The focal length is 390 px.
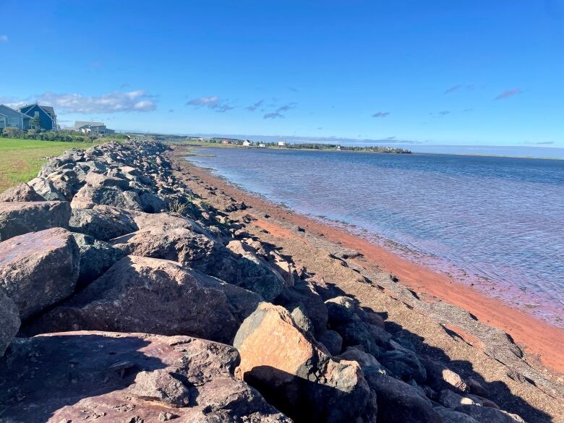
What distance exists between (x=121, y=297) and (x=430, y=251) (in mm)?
18894

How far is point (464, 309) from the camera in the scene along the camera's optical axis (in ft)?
45.4

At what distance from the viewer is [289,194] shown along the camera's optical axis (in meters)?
40.7

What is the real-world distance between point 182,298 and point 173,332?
48 cm

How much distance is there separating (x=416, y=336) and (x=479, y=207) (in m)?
30.6

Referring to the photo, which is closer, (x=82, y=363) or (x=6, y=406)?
(x=6, y=406)

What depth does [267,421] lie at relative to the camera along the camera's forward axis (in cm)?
378

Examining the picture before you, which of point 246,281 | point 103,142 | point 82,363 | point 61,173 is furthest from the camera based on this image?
point 103,142

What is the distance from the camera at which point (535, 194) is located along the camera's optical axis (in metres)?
53.2

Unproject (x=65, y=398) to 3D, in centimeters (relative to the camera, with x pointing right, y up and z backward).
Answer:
(-206, -178, -372)

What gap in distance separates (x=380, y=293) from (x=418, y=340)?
299cm

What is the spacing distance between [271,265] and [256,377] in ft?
19.8

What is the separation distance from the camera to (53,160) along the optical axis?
23109mm

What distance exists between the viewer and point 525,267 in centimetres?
1920

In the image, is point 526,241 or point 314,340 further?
point 526,241

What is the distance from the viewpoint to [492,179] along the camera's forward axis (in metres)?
76.8

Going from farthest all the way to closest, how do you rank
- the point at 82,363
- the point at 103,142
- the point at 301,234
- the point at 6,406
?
the point at 103,142 → the point at 301,234 → the point at 82,363 → the point at 6,406

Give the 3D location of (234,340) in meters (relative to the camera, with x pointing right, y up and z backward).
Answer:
(-0.66, -1.80, -5.47)

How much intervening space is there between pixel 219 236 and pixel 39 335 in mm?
8279

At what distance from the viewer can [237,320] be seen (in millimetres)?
6121

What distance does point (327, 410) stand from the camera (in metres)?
4.71

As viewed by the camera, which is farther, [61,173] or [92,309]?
[61,173]

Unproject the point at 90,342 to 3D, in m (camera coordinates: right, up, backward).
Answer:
(-2.26, -1.55, -4.63)
